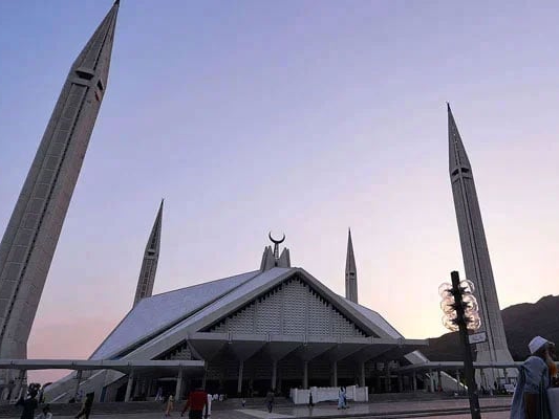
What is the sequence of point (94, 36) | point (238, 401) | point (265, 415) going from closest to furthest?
point (265, 415), point (238, 401), point (94, 36)

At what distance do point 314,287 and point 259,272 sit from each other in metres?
6.78

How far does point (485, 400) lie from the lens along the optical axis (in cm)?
2094

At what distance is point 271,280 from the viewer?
27088 mm

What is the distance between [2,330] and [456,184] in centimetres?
4035

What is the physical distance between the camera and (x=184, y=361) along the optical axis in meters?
19.6

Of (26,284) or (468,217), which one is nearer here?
(26,284)

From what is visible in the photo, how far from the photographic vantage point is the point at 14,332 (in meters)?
24.8

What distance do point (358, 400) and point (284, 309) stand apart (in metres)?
8.42

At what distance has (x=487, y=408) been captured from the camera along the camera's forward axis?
639 inches

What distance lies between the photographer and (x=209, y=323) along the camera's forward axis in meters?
24.2

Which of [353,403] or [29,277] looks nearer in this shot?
[353,403]

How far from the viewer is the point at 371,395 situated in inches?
880

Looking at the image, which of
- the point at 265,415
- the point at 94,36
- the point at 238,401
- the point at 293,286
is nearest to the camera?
the point at 265,415

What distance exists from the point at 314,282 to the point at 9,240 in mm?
20021

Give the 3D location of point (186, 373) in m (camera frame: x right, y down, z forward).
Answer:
(-5.43, 9.64, 23.72)

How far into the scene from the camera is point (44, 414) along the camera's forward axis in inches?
424

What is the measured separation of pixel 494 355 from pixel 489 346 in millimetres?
910

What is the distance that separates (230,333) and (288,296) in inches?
290

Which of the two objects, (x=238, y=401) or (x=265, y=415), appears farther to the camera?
(x=238, y=401)

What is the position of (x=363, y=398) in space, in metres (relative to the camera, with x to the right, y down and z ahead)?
(4.42, 9.94, 20.68)

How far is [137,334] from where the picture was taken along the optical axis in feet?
92.2

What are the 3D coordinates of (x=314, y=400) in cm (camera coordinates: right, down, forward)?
(169, 920, 1907)
